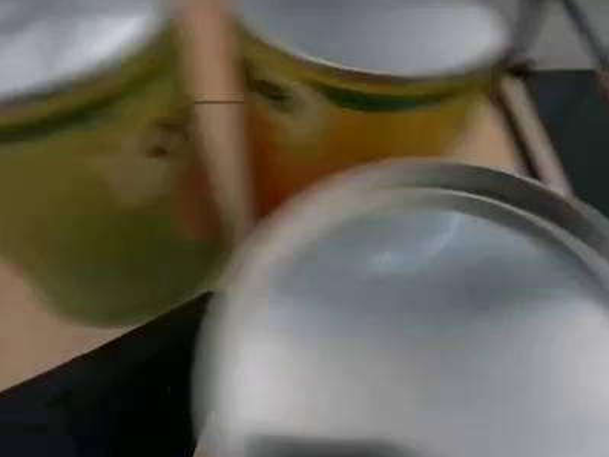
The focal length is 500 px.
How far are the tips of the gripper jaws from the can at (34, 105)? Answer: 81 millimeters
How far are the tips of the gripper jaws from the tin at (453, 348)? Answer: 45 millimeters
